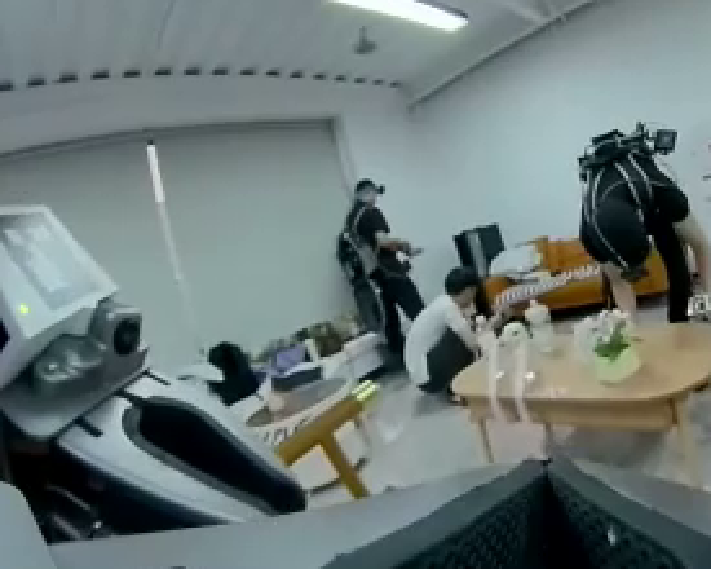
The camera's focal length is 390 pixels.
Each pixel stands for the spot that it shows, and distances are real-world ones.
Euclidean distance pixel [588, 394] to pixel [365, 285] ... 9.7 ft.
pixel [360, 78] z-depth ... 13.0 ft.
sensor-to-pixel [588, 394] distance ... 2.9 ft.
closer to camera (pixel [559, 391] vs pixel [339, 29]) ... Pixel [559, 391].
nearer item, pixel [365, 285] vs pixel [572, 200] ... Pixel [572, 200].
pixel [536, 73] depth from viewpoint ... 10.1 ft.
